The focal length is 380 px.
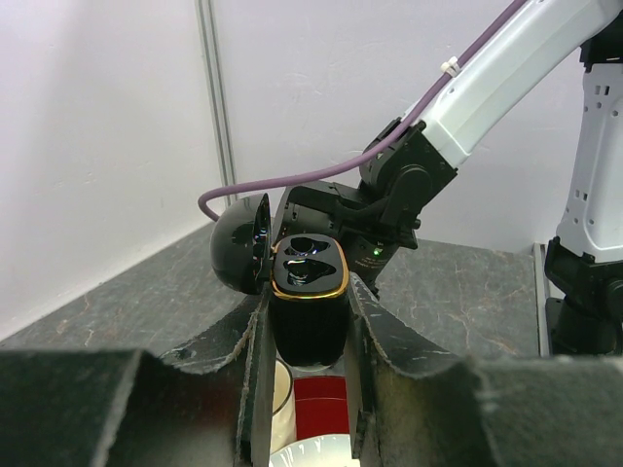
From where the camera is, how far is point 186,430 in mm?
50

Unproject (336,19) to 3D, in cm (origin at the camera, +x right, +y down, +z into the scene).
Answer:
(3.8, -42.3, 74.3)

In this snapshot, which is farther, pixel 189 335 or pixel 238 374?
pixel 189 335

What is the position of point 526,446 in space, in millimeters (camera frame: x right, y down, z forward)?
(16, 16, 29)

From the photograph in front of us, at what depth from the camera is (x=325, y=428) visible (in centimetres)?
39.5

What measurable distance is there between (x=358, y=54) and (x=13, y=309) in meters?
0.751

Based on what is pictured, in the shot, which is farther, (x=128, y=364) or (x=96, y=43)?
(x=96, y=43)

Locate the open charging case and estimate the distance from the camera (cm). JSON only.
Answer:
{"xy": [310, 326], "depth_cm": 12.0}

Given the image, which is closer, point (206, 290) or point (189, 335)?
point (189, 335)

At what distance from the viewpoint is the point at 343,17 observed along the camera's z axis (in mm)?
736

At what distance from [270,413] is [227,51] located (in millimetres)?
918

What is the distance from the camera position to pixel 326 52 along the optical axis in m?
0.776

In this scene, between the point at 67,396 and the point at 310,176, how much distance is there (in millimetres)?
305

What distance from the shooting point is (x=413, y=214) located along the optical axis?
33.4cm

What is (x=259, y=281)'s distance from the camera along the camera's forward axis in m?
0.119

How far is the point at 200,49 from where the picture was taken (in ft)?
2.823

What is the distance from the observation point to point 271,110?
88.2cm

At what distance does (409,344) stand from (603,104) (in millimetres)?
388
